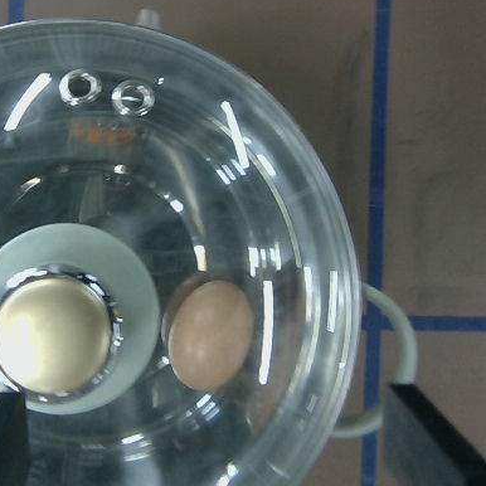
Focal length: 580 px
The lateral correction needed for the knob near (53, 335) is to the left.
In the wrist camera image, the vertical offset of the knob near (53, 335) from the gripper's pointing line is 0.009 m up.
